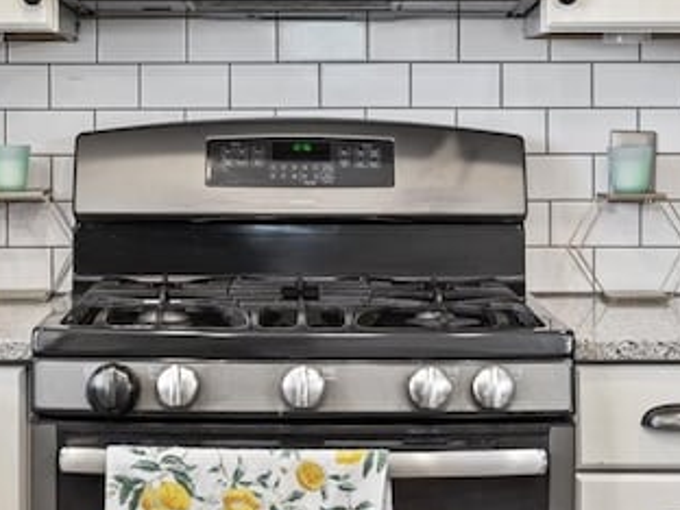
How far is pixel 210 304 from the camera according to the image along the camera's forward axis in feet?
7.54

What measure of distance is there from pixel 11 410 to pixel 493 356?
2.44 ft

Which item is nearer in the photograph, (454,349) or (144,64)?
(454,349)

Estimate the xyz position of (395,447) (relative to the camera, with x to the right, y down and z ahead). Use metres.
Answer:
(0.08, 0.29, 2.03)

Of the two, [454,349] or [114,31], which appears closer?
[454,349]

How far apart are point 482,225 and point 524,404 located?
0.58 metres

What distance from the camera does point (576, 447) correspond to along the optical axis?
209cm

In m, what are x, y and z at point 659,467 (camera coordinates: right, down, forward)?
(0.50, 0.33, 2.12)

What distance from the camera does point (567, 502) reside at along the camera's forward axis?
2068mm

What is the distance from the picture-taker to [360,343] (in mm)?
2024

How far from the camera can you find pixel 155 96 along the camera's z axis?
8.61 ft

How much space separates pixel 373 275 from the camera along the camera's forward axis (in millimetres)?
2538

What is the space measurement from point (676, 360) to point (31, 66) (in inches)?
53.3

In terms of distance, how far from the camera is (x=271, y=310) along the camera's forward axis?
2240 mm

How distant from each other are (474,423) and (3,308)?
0.93 m

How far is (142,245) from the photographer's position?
253 cm

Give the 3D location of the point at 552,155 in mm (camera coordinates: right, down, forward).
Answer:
(421, -197, 2660)

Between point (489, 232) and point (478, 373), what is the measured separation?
1.87 feet

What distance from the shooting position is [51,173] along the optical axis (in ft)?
8.62

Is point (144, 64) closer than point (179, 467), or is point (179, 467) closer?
point (179, 467)

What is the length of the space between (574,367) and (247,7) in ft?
2.99
